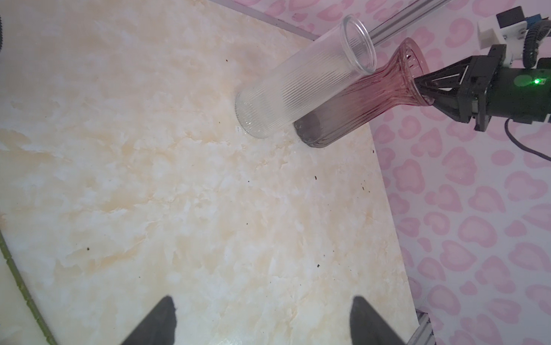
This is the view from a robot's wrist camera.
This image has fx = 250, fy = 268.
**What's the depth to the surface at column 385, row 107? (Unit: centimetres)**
Its depth is about 42.0 centimetres.

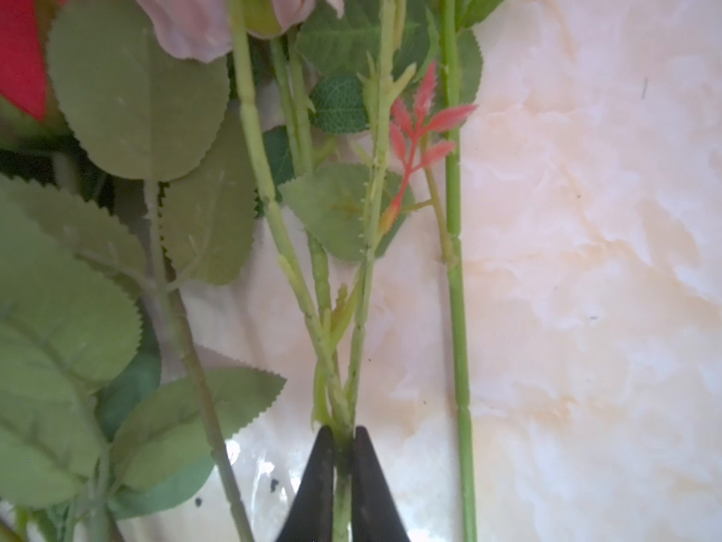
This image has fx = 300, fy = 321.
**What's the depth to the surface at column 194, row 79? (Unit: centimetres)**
Its depth is about 8.6 centimetres.

